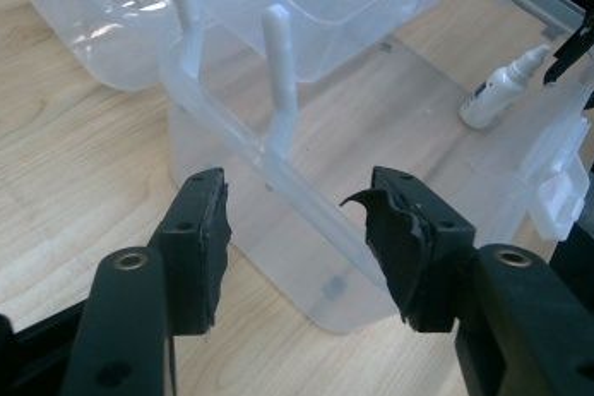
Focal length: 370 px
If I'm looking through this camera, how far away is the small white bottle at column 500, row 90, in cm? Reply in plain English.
From where the picture was taken, the small white bottle at column 500, row 90 is about 31.8 cm away.
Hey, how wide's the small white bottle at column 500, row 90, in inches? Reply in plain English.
For the small white bottle at column 500, row 90, the width is 1.1 in.
